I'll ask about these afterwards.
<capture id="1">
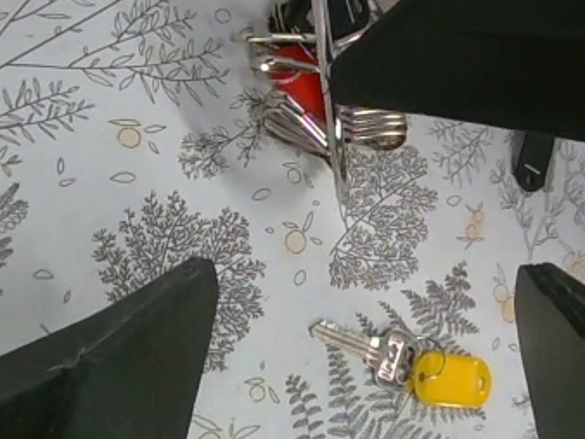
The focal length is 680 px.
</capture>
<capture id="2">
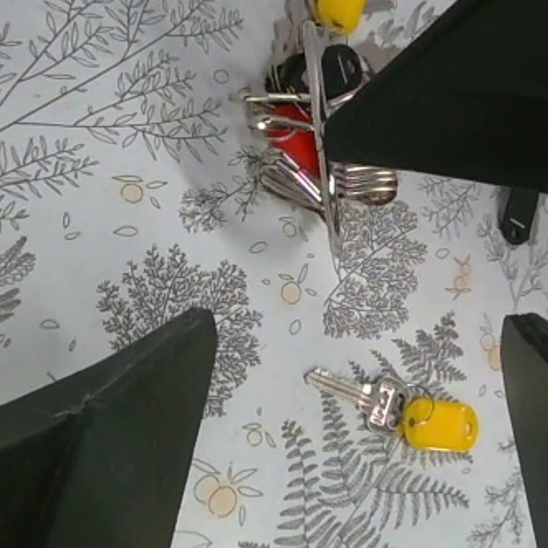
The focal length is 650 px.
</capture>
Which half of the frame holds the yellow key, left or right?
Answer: right
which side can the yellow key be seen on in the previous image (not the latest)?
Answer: right
